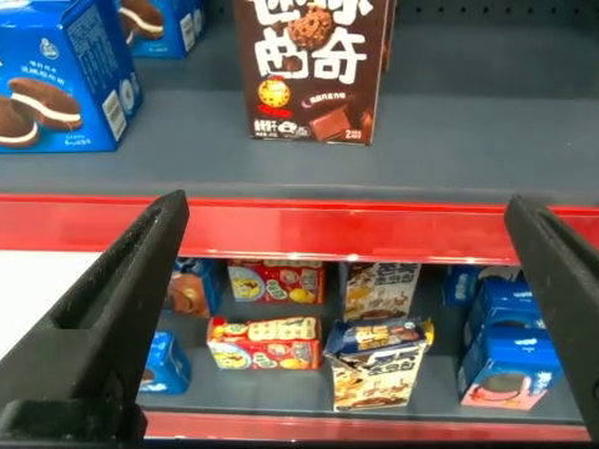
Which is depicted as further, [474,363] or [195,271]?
[195,271]

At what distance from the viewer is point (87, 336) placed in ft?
0.255

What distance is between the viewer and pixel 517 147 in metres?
0.282

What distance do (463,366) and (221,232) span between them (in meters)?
0.433

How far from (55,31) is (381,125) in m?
0.217

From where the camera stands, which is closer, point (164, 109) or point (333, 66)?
point (333, 66)

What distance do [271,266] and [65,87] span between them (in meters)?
0.394

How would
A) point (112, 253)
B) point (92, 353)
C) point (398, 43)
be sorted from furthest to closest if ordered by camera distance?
point (398, 43) > point (112, 253) > point (92, 353)

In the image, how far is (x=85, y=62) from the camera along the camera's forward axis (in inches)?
10.18

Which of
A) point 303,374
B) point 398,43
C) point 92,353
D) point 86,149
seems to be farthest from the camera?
point 303,374

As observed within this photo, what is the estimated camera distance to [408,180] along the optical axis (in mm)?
261

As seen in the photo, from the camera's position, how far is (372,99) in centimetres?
26.7

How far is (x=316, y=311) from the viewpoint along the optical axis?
0.646 m

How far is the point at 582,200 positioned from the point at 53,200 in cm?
33.7

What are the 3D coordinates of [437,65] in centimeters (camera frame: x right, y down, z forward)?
(12.8, -14.7, 37.4)

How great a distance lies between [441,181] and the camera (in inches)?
10.19

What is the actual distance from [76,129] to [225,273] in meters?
0.416

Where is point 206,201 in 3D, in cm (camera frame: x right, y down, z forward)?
(-5.8, -1.4, 26.0)

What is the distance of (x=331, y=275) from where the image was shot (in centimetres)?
67.1

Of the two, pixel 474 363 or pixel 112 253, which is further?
pixel 474 363

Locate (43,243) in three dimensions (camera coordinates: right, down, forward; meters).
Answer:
(-0.174, 0.013, 0.282)

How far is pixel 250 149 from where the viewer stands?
0.291 m

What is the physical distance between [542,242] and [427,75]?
0.296 m
